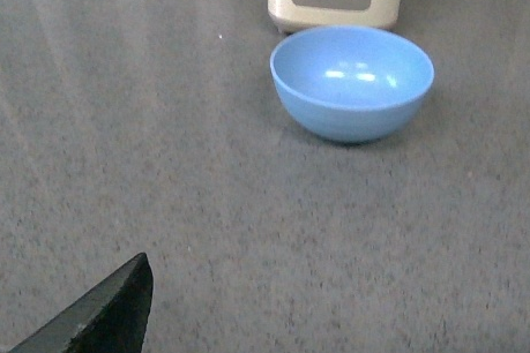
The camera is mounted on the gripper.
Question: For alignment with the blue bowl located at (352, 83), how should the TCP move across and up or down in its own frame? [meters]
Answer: right: 0.05, then down: 0.07

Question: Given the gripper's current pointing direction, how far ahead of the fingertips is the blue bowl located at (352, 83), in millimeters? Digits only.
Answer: 337

